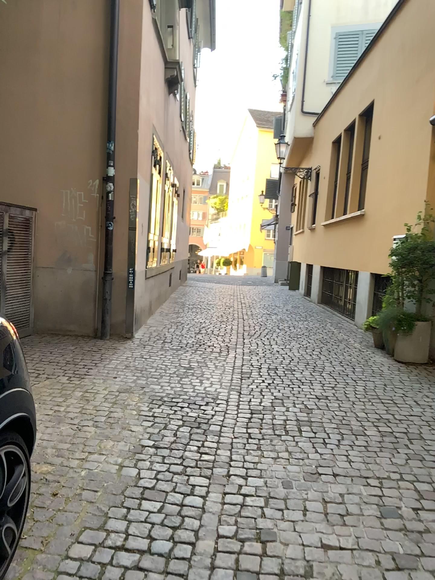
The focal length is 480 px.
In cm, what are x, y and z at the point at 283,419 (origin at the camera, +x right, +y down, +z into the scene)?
(51, 104, 370)

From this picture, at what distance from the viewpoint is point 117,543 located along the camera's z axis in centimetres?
207

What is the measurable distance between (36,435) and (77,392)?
0.93 meters

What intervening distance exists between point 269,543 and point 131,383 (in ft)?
8.36

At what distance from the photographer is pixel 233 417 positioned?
3.72m

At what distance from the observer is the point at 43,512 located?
2242 millimetres

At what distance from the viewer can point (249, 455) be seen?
9.91 ft

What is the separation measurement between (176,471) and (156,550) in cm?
71

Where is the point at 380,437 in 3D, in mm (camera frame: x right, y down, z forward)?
(1160, 1087, 3410)

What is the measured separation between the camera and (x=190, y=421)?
11.7 ft

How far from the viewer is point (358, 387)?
4633mm

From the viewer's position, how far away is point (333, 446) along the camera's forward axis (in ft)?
10.6

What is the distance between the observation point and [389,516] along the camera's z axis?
2377mm

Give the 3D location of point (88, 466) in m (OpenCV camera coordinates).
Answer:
(-0.72, 1.03, 2.70)

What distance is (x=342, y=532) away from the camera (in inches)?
87.5
